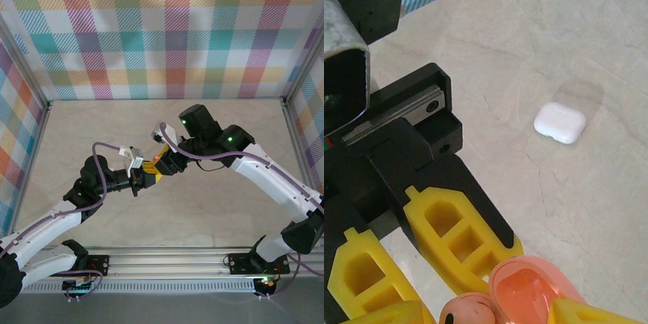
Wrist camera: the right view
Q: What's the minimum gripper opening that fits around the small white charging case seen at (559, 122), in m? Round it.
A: roughly 0.06m
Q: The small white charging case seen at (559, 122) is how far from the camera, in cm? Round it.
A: Somewhere near 42cm.
